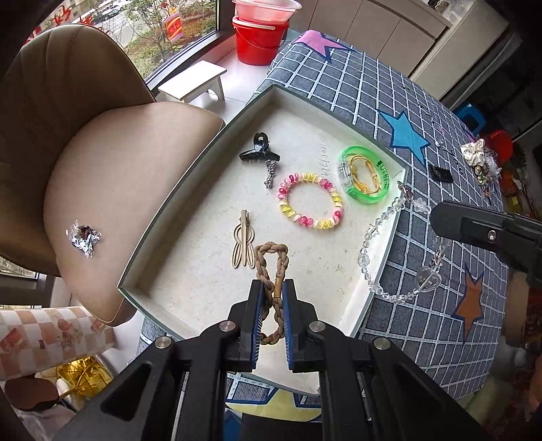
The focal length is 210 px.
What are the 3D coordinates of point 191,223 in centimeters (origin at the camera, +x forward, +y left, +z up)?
(20.1, 8.3, 0.8)

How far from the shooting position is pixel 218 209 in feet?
0.683

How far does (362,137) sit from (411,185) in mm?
114

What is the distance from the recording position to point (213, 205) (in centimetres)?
20.9

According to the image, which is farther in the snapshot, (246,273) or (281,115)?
(281,115)

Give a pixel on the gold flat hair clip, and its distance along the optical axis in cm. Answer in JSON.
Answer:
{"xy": [242, 243], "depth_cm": 20.2}

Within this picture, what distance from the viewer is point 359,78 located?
31.6 cm

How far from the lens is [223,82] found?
0.974m

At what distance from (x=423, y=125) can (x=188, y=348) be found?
1.693 ft

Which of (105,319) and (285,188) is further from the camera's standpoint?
(105,319)

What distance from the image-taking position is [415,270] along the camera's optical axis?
0.234m

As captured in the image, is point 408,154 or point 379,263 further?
point 408,154

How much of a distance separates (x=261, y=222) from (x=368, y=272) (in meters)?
0.128

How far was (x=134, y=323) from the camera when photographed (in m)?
0.673

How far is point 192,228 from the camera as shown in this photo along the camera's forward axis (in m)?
0.200

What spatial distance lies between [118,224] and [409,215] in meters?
0.472

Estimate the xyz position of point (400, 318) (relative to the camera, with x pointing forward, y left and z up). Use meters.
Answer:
(0.217, -0.165, -0.112)

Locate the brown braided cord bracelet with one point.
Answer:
[271,265]

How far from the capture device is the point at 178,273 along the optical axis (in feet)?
0.619
